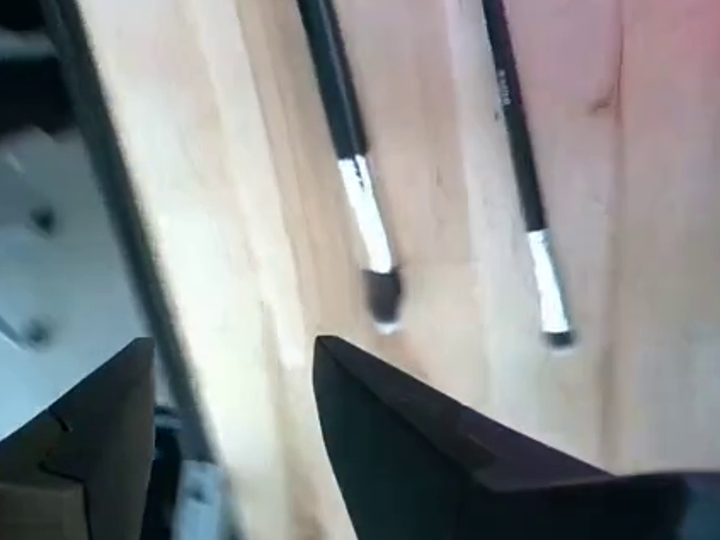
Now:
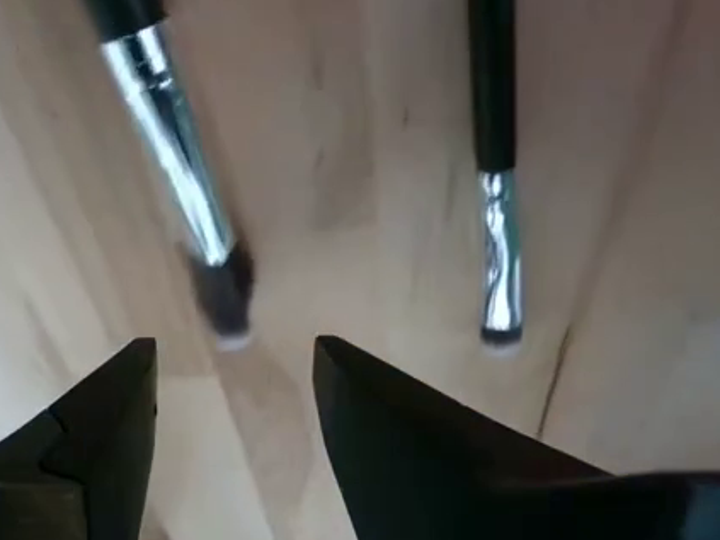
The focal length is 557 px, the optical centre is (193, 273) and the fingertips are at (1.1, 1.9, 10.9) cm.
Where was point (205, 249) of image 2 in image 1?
[376, 265]
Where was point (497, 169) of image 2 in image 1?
[537, 229]
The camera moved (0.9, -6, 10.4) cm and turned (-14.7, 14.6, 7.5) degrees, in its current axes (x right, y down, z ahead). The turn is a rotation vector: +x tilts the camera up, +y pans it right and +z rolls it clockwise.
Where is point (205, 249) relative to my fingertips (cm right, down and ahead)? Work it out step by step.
In image 1: (376, 265)
Lens distortion: small
With the camera's turn undone = (376, 265) rotated by (14.7, -14.6, -7.5) degrees = (220, 107)
Parallax in y = 107 − 249 = -142 px
Pixels from centre = 107 − 273 = -166 px
Depth = (focal length × move down − pixels from centre × move ahead) / parallax = (557 × (-6) − (-166) × 10.4) / (-142) = (-3342 − (-1726.4)) / (-142) = -1615.6 / (-142) = 11.4 cm
Right of the camera = (x − centre x) × depth / focal length = (205 − 193) × 11.4 / 557 = 0.2 cm
Down from the camera = (y − centre y) × depth / focal length = (249 − 273) × 11.4 / 557 = -0.5 cm
From the fingertips = (right, down, depth) − fingertips = (0.2, -0.5, 11.4) − (1.1, 1.9, 10.9) = (-0.9, -2.4, 0.5) cm
Would the fingertips close on that exact spot? no
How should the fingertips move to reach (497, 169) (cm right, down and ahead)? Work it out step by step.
In image 1: (537, 229)
Lens distortion: small
With the camera's turn undone = (537, 229) rotated by (14.7, -14.6, -7.5) degrees = (361, 58)
Parallax in x = 361 − 497 = -136 px
Pixels from centre = 361 − 193 = 168 px
Depth = (focal length × move right − pixels from centre × move ahead) / parallax = (557 × 0.9 − 168 × 10.4) / (-136) = (501.3 − 1747.2) / (-136) = -1245.9 / (-136) = 9.2 cm
Right of the camera = (x − centre x) × depth / focal length = (497 − 193) × 9.2 / 557 = 5.0 cm
Down from the camera = (y − centre y) × depth / focal length = (169 − 273) × 9.2 / 557 = -1.7 cm
From the fingertips = (right, down, depth) − fingertips = (5.0, -1.7, 9.2) − (1.1, 1.9, 10.9) = (3.9, -3.6, -1.7) cm
Would the fingertips close on that exact spot? no
